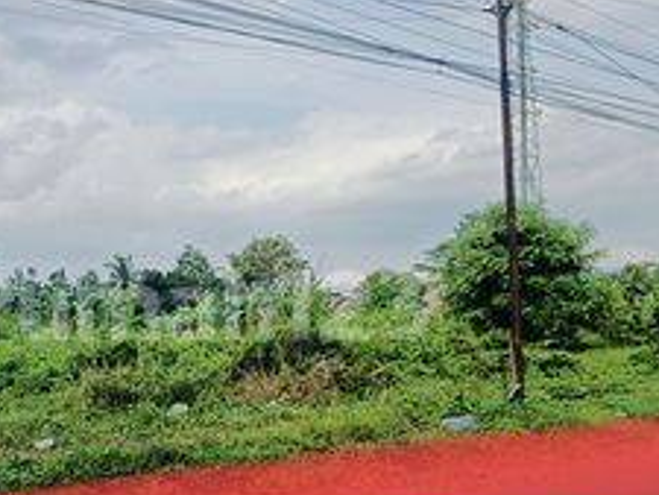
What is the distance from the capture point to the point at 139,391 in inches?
629

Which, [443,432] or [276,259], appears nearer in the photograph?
[443,432]

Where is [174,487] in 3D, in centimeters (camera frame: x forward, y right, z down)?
(1077, -159, 245)

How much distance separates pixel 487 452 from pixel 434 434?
1.19 m

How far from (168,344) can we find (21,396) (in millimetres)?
3302

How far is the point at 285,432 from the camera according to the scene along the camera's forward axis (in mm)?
13474

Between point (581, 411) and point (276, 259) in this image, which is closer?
point (581, 411)

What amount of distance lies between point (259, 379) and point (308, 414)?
2856 mm

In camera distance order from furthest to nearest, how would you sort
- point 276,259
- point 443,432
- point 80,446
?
point 276,259
point 443,432
point 80,446

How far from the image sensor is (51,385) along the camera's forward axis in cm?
1683

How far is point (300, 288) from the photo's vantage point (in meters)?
22.6

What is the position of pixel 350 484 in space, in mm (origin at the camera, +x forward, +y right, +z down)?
(11112, 177, 2436)

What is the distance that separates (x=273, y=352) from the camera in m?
18.8

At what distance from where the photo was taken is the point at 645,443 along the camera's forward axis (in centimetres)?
1472

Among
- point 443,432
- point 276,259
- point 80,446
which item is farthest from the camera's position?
point 276,259

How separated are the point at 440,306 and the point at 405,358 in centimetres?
534

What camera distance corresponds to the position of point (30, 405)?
50.4 feet

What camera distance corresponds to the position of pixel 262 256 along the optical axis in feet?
161

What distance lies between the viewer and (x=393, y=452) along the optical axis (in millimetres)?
13337

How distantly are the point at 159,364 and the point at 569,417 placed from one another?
6345 millimetres

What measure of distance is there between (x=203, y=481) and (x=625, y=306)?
1659 centimetres

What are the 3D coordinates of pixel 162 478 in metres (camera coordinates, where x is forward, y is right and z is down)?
(11.18, -1.77, 2.45)

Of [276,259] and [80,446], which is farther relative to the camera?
[276,259]
